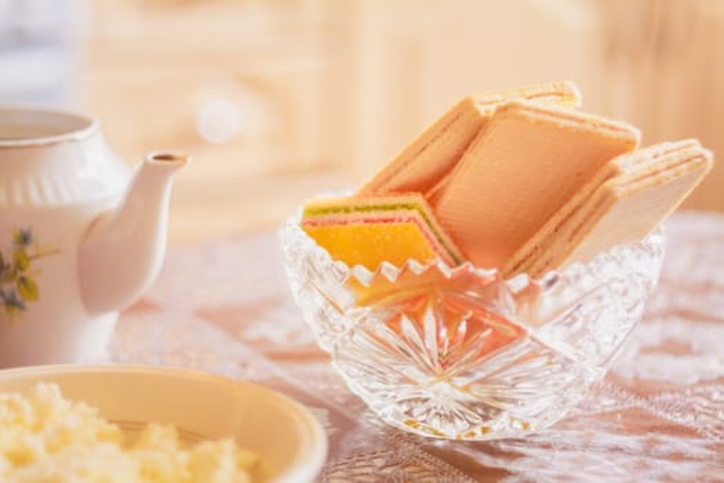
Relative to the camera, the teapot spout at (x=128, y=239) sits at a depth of 68 cm.
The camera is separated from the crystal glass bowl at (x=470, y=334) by 61 cm.
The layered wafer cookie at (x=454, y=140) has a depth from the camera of 64 cm.
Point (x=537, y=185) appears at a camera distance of 64 cm.
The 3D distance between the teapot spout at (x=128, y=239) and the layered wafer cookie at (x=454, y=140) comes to 13 cm.
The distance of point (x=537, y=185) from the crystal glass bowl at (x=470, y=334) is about 7 cm.
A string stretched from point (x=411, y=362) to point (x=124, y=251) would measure 13 cm.
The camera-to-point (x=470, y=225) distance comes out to 65 cm.
